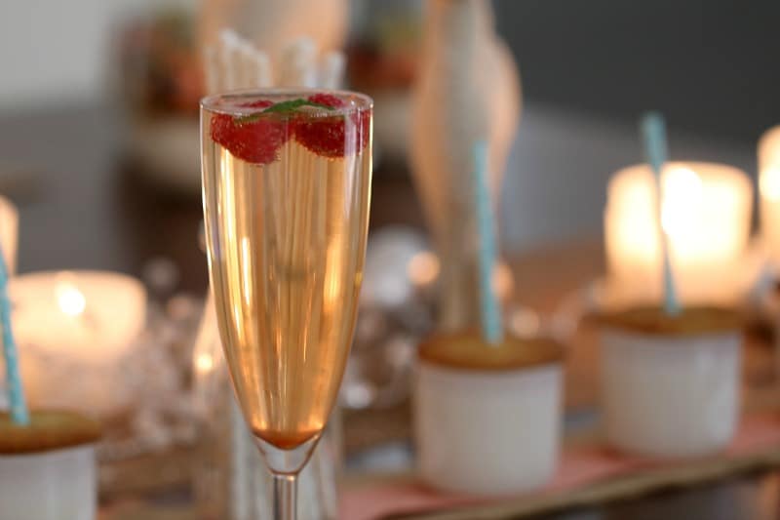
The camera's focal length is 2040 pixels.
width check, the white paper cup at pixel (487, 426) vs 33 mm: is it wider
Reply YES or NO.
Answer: YES
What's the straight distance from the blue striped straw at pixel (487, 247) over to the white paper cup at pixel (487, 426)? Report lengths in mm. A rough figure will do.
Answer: approx. 93 mm
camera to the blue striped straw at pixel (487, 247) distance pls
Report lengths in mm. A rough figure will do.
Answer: approx. 1063 mm
